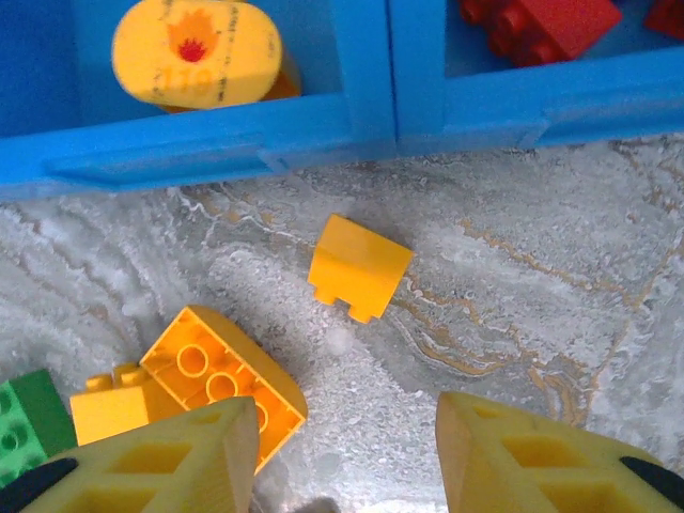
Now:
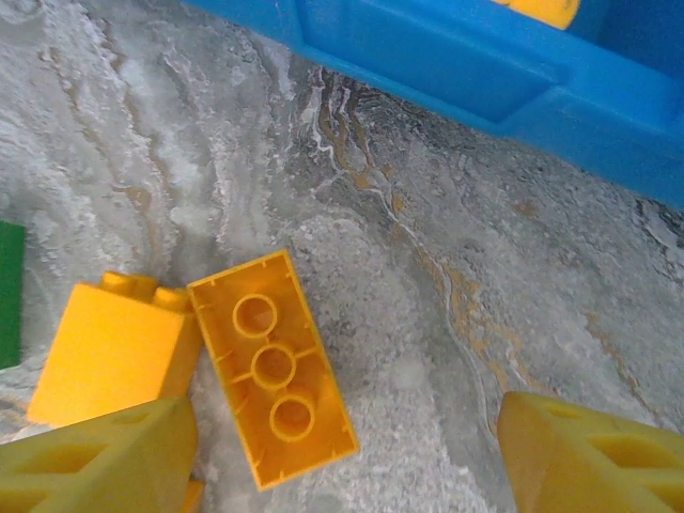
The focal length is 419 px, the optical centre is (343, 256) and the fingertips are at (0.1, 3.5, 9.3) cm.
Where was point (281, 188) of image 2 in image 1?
[182, 253]
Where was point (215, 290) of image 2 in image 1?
[158, 356]
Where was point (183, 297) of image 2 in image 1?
[140, 371]
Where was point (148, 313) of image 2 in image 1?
[119, 395]
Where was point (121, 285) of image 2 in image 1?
[98, 384]
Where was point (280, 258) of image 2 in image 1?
[186, 312]
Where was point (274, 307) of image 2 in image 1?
[201, 348]
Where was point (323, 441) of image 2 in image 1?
[280, 424]
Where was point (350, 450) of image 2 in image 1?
[299, 422]
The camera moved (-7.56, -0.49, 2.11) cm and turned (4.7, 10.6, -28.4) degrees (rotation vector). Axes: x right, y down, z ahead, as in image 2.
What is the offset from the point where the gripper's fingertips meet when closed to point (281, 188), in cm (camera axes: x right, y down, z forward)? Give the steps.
Same point in image 1: (182, 253)
Lens distortion: small
With the camera's turn undone = (182, 253) rotated by (-4.7, -10.6, 28.4) degrees = (104, 184)
Shift in x = 104 − 281 = -177 px
Pixels from centre = 104 − 343 = -239 px
Depth = (focal length × move right − pixels from centre × move ahead) ÷ shift = (419 × (-7.56) − (-239) × 2.11) ÷ (-177) = (-3167.64 − (-504.29)) ÷ (-177) = -2663.35 ÷ (-177) = 15.0 cm
Right of the camera = (x − centre x) × depth ÷ focal length = (281 − 343) × 15.0 ÷ 419 = -2.2 cm
Down from the camera = (y − centre y) × depth ÷ focal length = (188 − 256) × 15.0 ÷ 419 = -2.4 cm
Offset = (right, down, depth) − fingertips = (-2.2, -2.4, 15.0) − (0.1, 3.5, 9.3) = (-2.3, -5.9, 5.7) cm
Between the fingers? no
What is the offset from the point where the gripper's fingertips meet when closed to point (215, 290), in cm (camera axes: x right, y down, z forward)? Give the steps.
Same point in image 1: (158, 356)
Lens distortion: small
With the camera's turn undone = (158, 356) rotated by (-4.7, -10.6, 28.4) degrees = (16, 271)
Shift in x = 16 − 215 = -199 px
Pixels from centre = 16 − 343 = -327 px
Depth = (focal length × move right − pixels from centre × move ahead) ÷ shift = (419 × (-7.56) − (-327) × 2.11) ÷ (-199) = (-3167.64 − (-689.97)) ÷ (-199) = -2477.67 ÷ (-199) = 12.5 cm
Right of the camera = (x − centre x) × depth ÷ focal length = (215 − 343) × 12.5 ÷ 419 = -3.8 cm
Down from the camera = (y − centre y) × depth ÷ focal length = (290 − 256) × 12.5 ÷ 419 = 1.0 cm
Offset = (right, down, depth) − fingertips = (-3.8, 1.0, 12.5) − (0.1, 3.5, 9.3) = (-3.9, -2.5, 3.2) cm
Between the fingers? no
